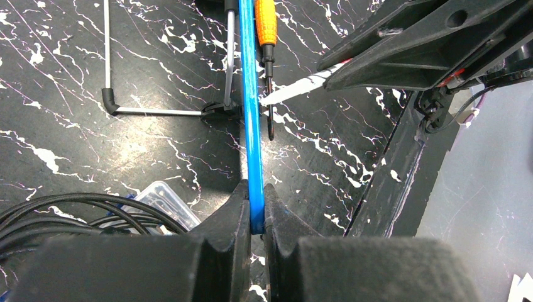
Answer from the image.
1. If the image were mistakenly rotated a full 360 degrees, which side of centre would the metal stand seen at [108, 101] land on, right or left?
left
2. Of the right or left border of the picture, which does the metal stand seen at [108, 101] sit away from?
right
